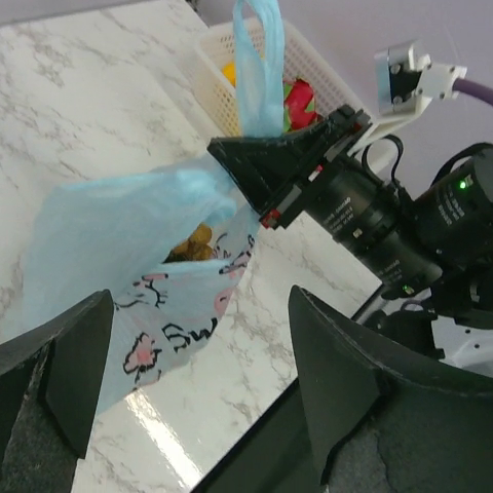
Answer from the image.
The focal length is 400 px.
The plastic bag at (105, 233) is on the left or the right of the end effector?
Left.
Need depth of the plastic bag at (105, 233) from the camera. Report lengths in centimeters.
31.2 centimetres.
